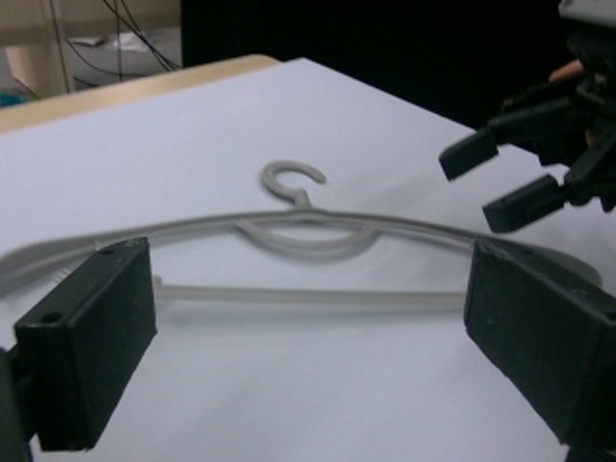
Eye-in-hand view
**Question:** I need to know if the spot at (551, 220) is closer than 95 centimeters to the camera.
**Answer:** Yes

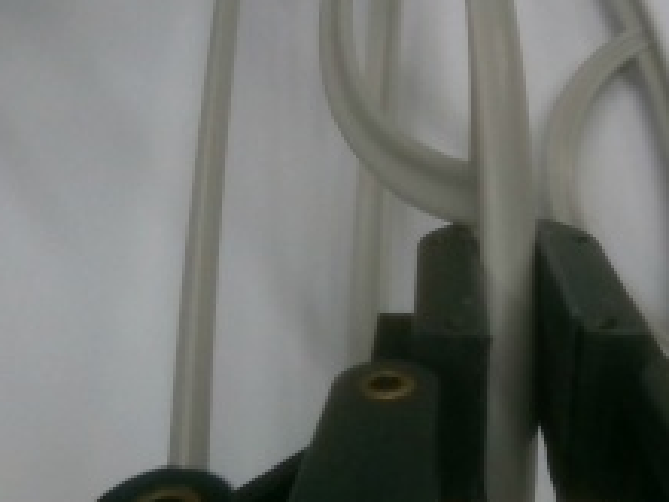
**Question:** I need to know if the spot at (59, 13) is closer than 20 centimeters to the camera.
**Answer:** No

